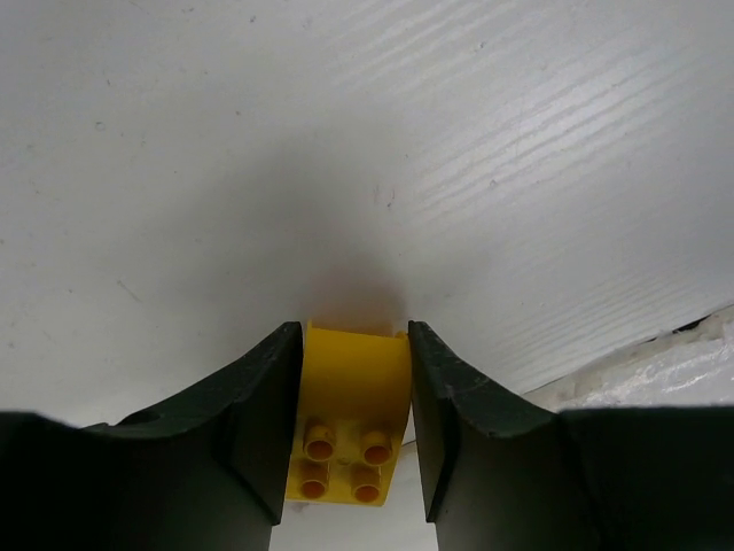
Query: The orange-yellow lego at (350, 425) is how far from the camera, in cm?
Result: Around 12.8 cm
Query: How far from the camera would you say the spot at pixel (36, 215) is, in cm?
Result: Around 13.1 cm
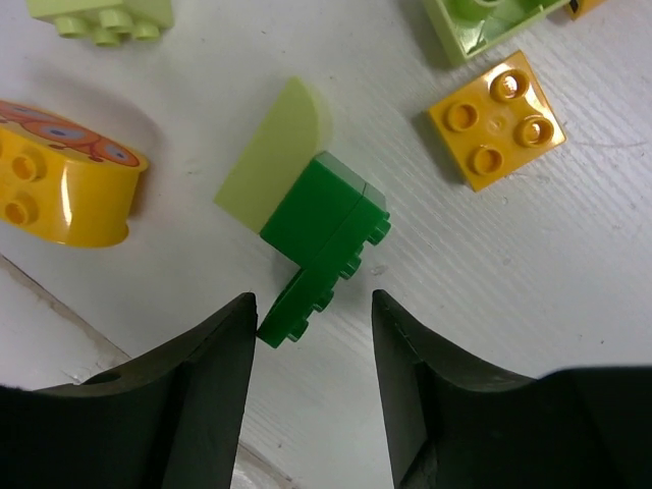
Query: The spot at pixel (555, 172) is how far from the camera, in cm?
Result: Around 14.5 cm
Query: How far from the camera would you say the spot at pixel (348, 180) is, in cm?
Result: Around 13.1 cm
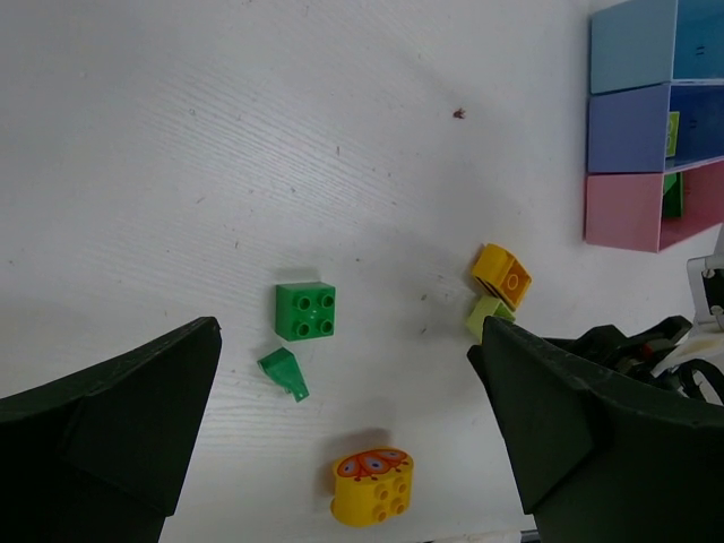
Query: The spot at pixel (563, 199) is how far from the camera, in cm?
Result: Around 43.0 cm
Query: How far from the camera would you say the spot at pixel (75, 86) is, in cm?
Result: Around 19.9 cm
